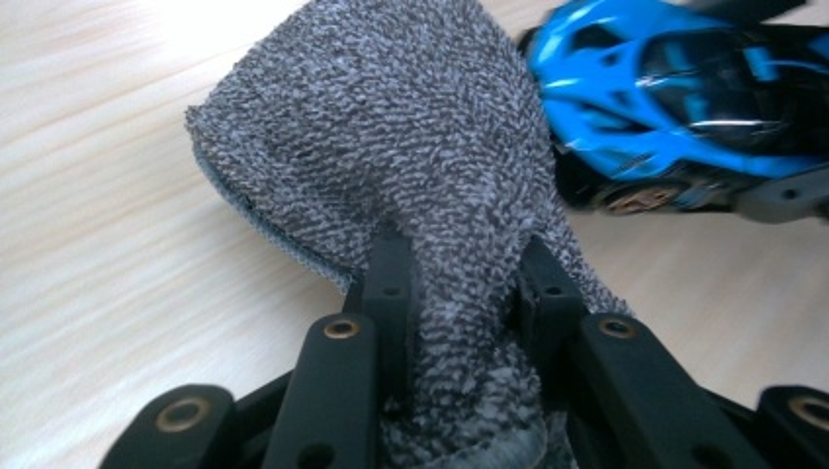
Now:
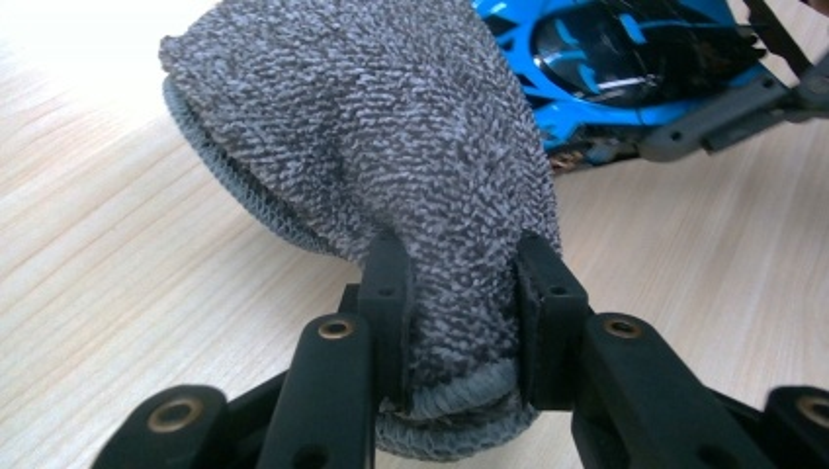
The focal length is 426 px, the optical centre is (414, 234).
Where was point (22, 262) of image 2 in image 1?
[51, 123]
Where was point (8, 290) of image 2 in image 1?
[30, 146]
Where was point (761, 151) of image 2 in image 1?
out of view
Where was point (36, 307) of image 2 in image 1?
[52, 170]
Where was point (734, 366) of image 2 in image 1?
hidden
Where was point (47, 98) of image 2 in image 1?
out of view
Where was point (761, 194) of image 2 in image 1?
out of view
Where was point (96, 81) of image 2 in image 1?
out of view
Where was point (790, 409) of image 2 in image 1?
on the gripper
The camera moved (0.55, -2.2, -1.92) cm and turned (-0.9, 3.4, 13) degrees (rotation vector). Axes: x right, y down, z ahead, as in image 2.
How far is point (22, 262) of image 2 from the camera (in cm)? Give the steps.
Match in image 1: (51, 123)
Lens distortion: small
With the camera's turn undone = (51, 123) rotated by (0.9, -3.4, -13) degrees = (-14, 202)
Shift in y = 202 - 262 = -60 px
Pixels from centre = 202 - 234 = -32 px
Depth = (focal length * move down - pixels from centre * move ahead) / shift = (426 * (-2.2) - (-32) * (-1.92)) / (-60) = (-937.2 - 61.44) / (-60) = -998.64 / (-60) = 16.6 cm
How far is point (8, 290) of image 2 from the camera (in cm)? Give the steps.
Match in image 1: (30, 146)
Lens distortion: small
With the camera's turn undone = (30, 146) rotated by (0.9, -3.4, -13) degrees = (-31, 231)
Shift in y = 231 - 290 = -59 px
Pixels from centre = 231 - 234 = -3 px
Depth = (focal length * move down - pixels from centre * move ahead) / shift = (426 * (-2.2) - (-3) * (-1.92)) / (-59) = (-937.2 - 5.76) / (-59) = -942.96 / (-59) = 16.0 cm
